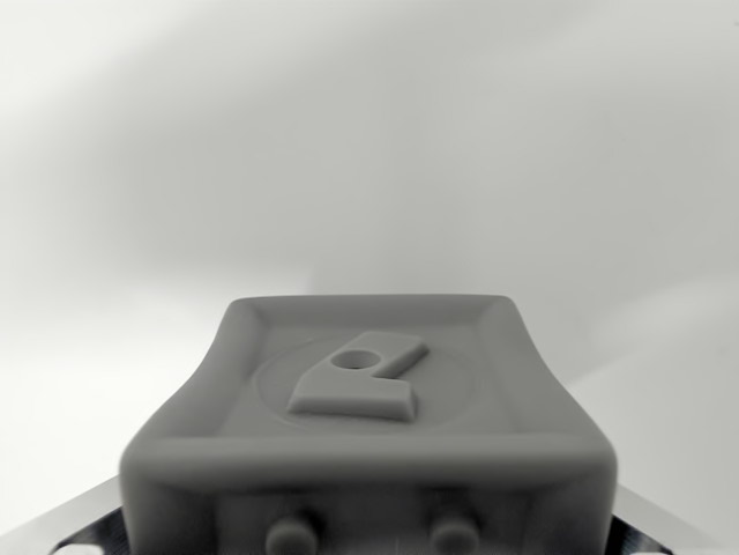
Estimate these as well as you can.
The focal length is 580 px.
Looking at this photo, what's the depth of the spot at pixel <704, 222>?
about 135 millimetres
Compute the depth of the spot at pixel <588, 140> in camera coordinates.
about 130 millimetres
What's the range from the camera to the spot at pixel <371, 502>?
about 68 millimetres
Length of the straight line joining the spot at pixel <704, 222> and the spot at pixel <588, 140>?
about 34 millimetres
